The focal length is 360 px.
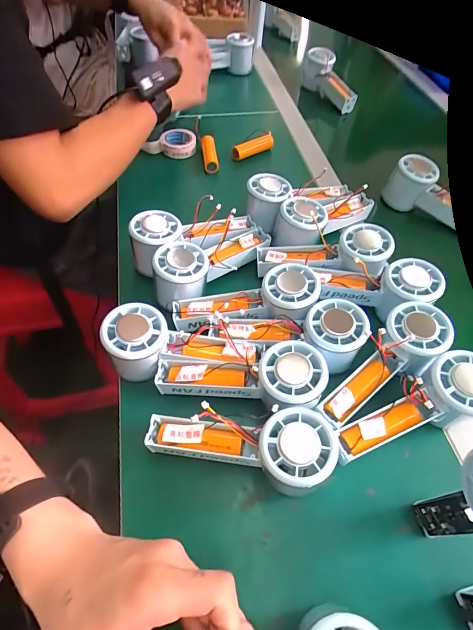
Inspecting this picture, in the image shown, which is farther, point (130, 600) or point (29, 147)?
point (29, 147)

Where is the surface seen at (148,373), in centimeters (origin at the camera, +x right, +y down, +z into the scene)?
(-8.5, 5.6, 34.1)

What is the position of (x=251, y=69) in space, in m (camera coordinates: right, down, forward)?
(0.032, -0.506, 0.731)

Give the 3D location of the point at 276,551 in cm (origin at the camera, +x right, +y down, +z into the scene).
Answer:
(3.1, 18.5, 27.7)

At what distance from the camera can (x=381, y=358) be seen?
1.098 feet

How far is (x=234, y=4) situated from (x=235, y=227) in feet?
2.06

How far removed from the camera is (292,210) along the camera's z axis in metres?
0.42

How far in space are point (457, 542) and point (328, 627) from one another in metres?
0.14

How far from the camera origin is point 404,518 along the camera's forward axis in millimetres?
293

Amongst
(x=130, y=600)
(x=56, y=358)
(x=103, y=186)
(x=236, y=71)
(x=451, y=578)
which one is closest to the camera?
(x=130, y=600)

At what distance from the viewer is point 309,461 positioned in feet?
0.84

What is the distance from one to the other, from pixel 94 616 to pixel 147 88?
20.82 inches

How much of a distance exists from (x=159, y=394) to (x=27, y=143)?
0.29 m

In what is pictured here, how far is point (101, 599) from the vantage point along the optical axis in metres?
0.20

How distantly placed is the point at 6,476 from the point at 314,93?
80.9 cm

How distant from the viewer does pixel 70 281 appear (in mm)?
636

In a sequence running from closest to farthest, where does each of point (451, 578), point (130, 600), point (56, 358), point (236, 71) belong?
point (130, 600)
point (451, 578)
point (236, 71)
point (56, 358)

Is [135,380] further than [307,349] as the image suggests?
Yes

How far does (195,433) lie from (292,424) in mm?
80

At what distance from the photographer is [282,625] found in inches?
10.10

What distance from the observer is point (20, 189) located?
0.41 meters

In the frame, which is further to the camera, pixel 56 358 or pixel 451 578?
pixel 56 358

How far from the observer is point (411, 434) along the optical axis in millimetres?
328
